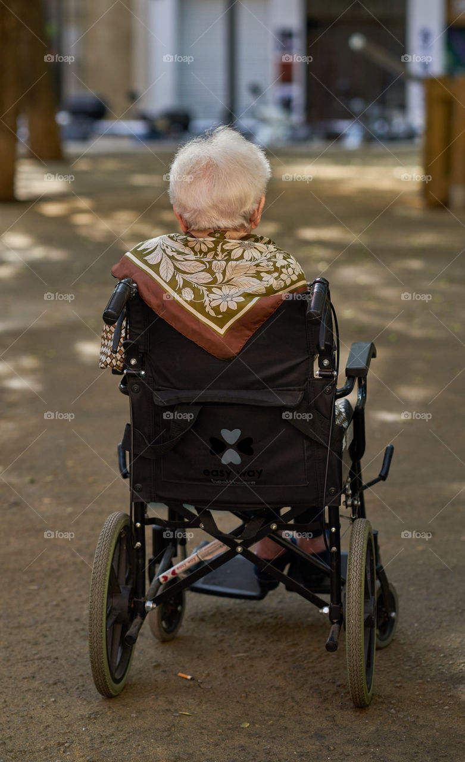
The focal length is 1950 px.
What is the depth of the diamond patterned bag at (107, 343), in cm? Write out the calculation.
Endpoints: (124, 319), (121, 373)
Real span ≈ 15.9 cm
Span in pixels = √((124 - 121)² + (373 - 319)²) = 54 px
Distance from the camera = focal length × real span / span in pixels = 1950 × 15.9 / 54 = 574.2 cm
